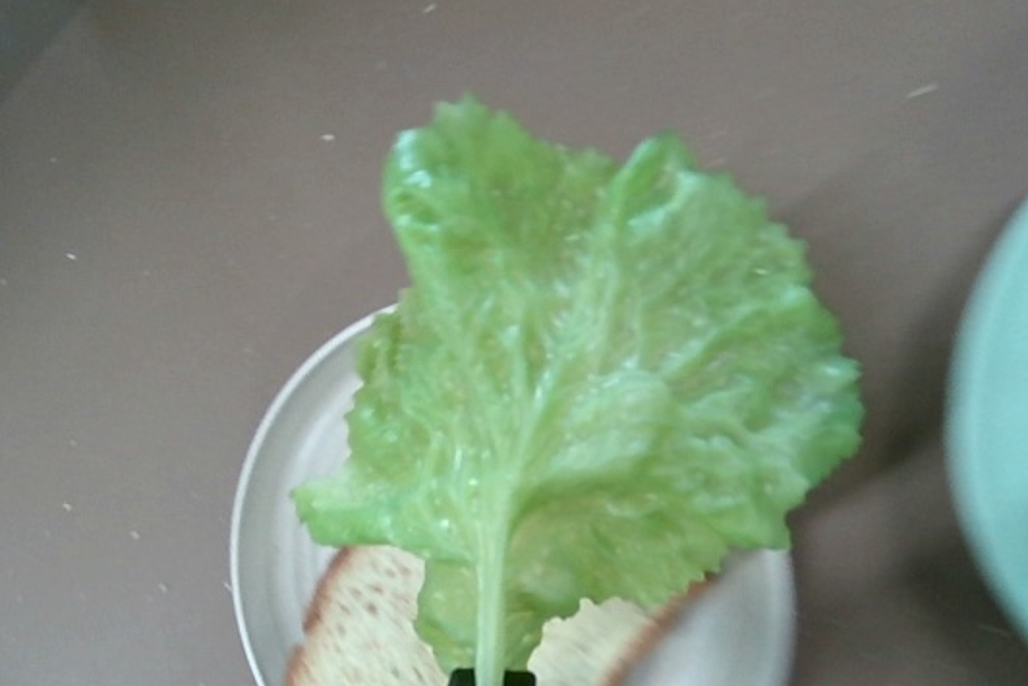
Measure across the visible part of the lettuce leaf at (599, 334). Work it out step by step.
Actual span ≈ 11.2 cm
Edges: (389, 542), (742, 193)
Apparent span = √((742 - 389)² + (542 - 193)²) = 496 px
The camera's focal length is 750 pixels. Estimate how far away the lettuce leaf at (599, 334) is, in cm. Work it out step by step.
Distance = focal length · actual span / apparent span = 750 · 11.2 / 496 = 16.9 cm
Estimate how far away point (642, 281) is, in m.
0.16
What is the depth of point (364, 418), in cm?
17.2
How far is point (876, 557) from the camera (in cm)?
22.9
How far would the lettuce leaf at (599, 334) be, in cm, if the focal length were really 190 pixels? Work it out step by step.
Distance = focal length · actual span / apparent span = 190 · 11.2 / 496 = 4.3 cm
